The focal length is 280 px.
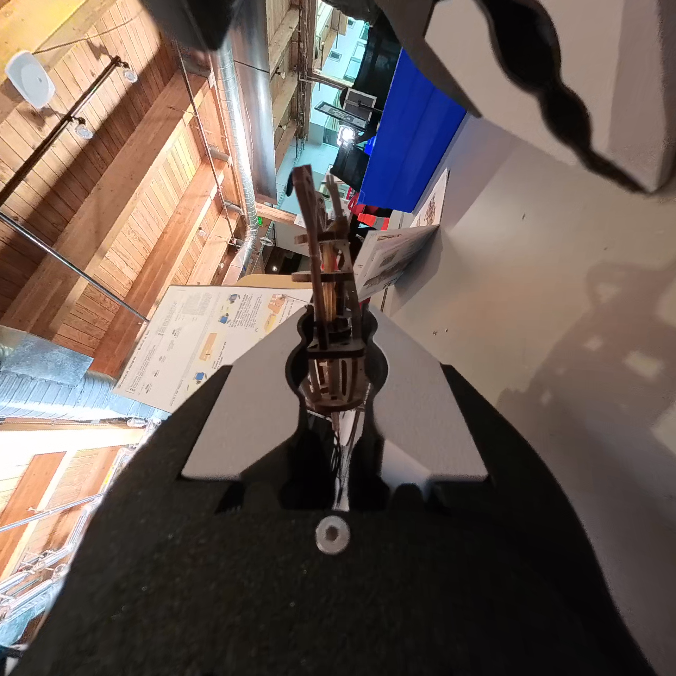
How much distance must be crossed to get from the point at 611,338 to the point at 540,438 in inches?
1.85

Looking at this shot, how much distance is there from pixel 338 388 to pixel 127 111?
15.042 feet

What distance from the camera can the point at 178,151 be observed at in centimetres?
413.9

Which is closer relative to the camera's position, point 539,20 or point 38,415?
point 539,20

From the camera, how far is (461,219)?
275mm

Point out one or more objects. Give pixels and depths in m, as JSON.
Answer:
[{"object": "wooden model", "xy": [329, 300], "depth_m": 0.128}, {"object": "instruction sheets", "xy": [219, 329], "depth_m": 0.585}, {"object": "grey table", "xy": [530, 292], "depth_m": 0.149}]

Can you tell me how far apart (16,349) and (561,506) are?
277.9cm

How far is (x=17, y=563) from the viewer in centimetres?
333.1

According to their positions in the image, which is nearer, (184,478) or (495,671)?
(495,671)

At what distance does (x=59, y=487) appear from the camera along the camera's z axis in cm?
370.4

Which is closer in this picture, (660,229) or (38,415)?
(660,229)

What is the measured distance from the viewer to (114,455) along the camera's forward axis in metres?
4.404

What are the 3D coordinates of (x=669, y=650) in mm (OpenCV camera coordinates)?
(78, 74, 67)

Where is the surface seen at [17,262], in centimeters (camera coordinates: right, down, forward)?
(-284.2, -67.0, 251.7)

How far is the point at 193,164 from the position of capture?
461.0 cm

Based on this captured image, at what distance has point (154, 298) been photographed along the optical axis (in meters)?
4.043

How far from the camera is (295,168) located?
0.337 ft

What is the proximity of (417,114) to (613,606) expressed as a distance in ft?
1.553
